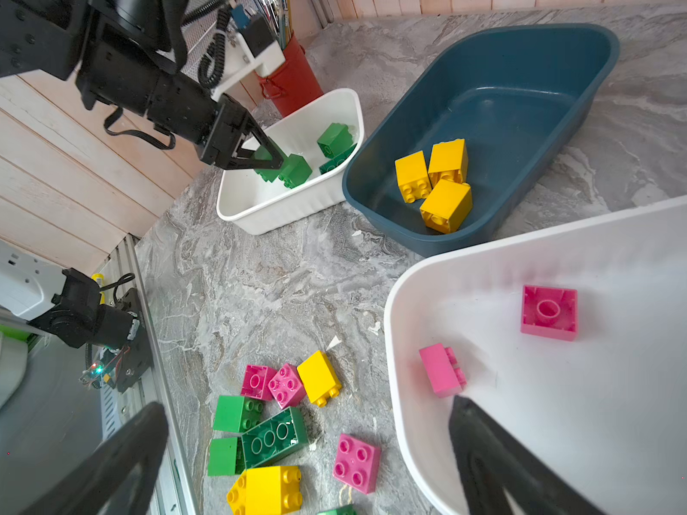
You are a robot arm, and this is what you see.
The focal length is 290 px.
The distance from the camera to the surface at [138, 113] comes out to 0.25 metres.
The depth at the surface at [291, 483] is 0.26 metres.
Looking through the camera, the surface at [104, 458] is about 0.06 metres away.
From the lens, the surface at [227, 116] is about 0.28 metres away.
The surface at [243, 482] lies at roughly 0.27 metres from the camera.
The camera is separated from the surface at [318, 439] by 0.28 metres.
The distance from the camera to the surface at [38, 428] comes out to 0.47 metres.
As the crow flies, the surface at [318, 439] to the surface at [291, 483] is 0.04 metres.
